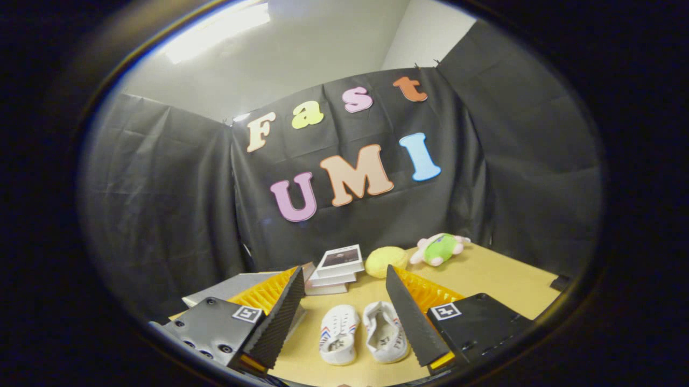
**Question:** whats closer to the camera pixel <334, 292> or pixel <325, 69>
**Answer:** Between pixel <334, 292> and pixel <325, 69>, the one that comes first in depth is pixel <334, 292>.

**Question:** Work out how far pixel <232, 142> is from the camera's viewpoint.
**Answer:** The z-distance from the camera to pixel <232, 142> is 1144 millimeters.

**Question:** please estimate depth for pixel <268, 186>
**Answer:** The camera is separated from pixel <268, 186> by 1104 millimeters.

**Question:** How far off is pixel <211, 253> from whoever took this picture?
**Answer:** Pixel <211, 253> sits 815 millimeters from the camera.

